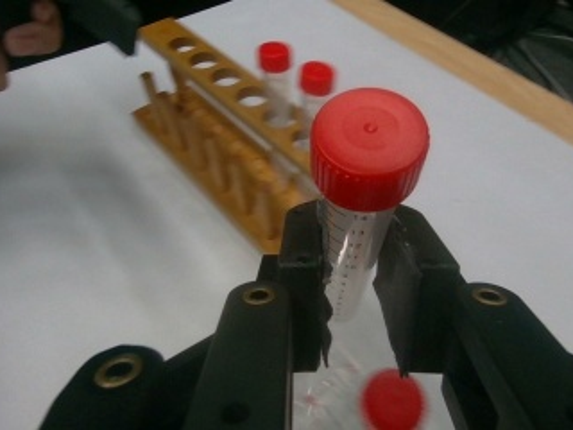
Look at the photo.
> Estimate the distance between the camera and the red-capped tube at [367, 149]. [cm] Spell it out.
six centimetres
> For this image, determine the depth of point [213, 29]. [cm] Spell it out.
fifty centimetres
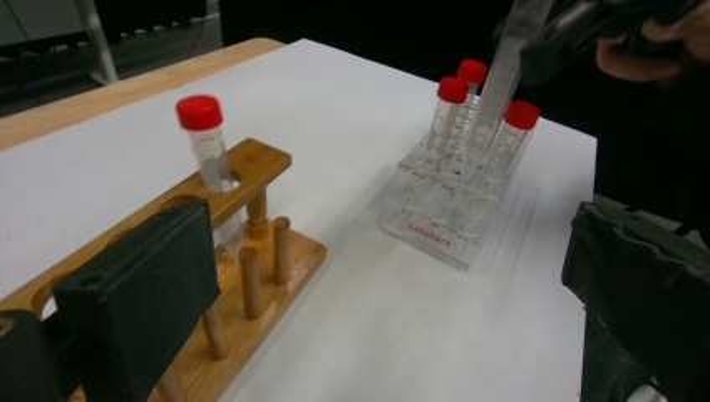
> Estimate the distance between the camera and the wooden rack at [243, 252]. [cm] Spell it out.
nineteen centimetres
> For this image, determine the depth of point [69, 87]. [cm] Spell it out.
one hundred fifty-seven centimetres
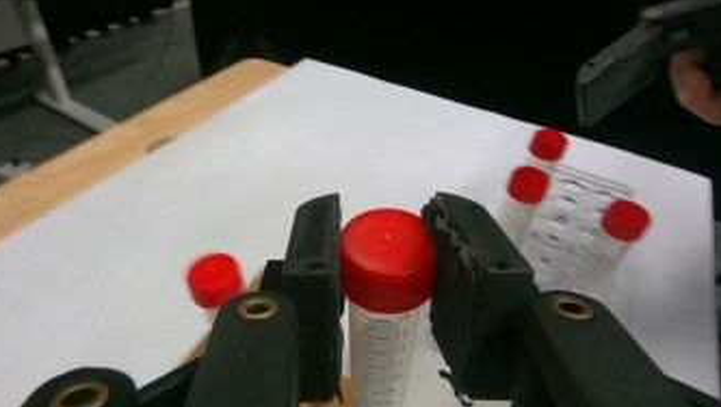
> Estimate the distance between the camera and point [447, 115]. [cm] Spell it out.
fifty-six centimetres
> For this image, determine the depth of point [130, 14]. [cm] Spell it out.
two hundred twenty-eight centimetres
